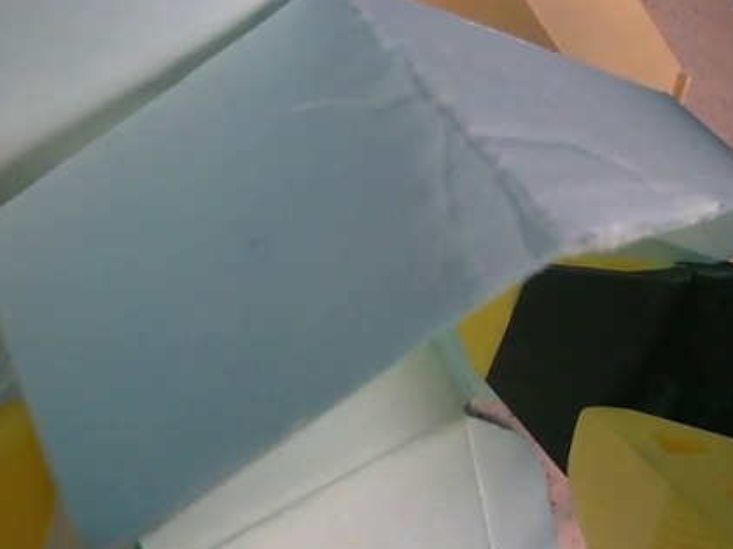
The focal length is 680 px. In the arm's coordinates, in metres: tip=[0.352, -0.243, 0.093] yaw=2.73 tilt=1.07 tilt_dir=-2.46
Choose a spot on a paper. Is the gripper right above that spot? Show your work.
Paper: pixel (378, 158)
Going straight down, the gripper lands at: (88, 459)
Error right in the picture ≈ -0.025 m (as if seen from straight overhead; perspective puts the point's pixel right of the landing spot)
Error up in the picture ≈ 0.020 m
Picture right, in the arm's axes = (cos(yaw), sin(yaw)) = (cos(2.73), sin(2.73)) = (-0.916, 0.400)
Picture up, in the arm's axes = (-sin(yaw), cos(yaw)) = (-0.400, -0.916)
Move = error right · picture right + error up · picture up = -0.025 · (-0.916, 0.400) + 0.020 · (-0.400, -0.916) = (0.015, -0.028) m
Target = tip + move = (0.352, -0.243) + (0.015, -0.028) = (0.367, -0.271) m
Length of the move = √(0.015² + (-0.028)²) = 0.032 m
Lined up (within 0.02 m)? 0.032 ≥ 0.02, so no
